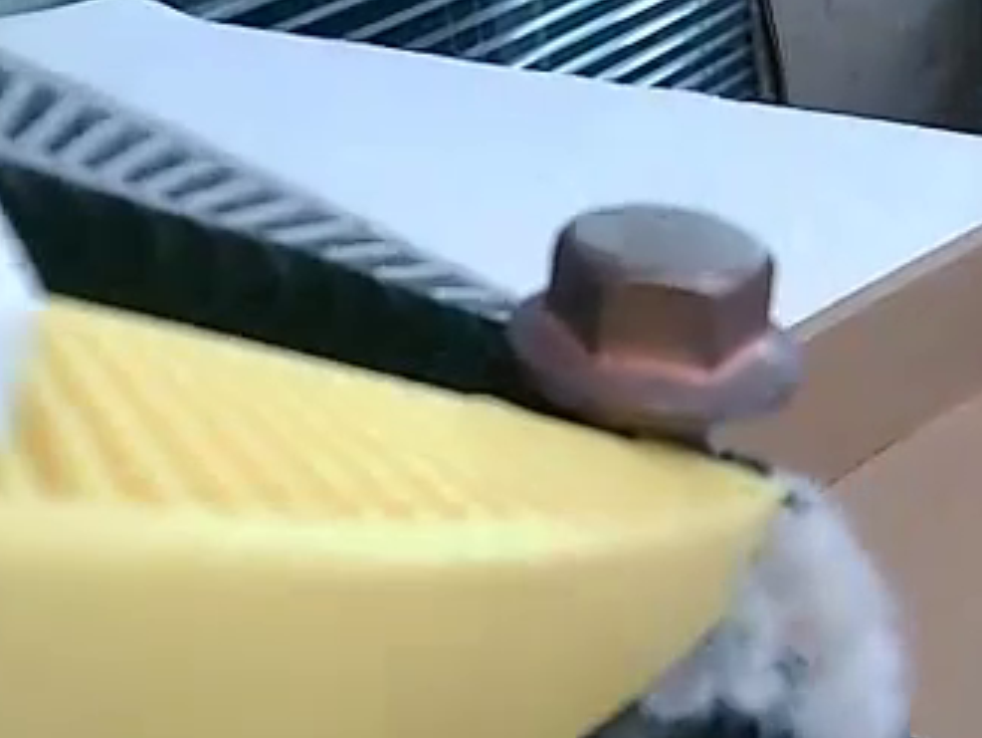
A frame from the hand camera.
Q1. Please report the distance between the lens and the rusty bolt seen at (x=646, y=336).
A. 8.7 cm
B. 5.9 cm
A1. A

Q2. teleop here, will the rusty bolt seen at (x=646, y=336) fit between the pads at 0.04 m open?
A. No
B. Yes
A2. B

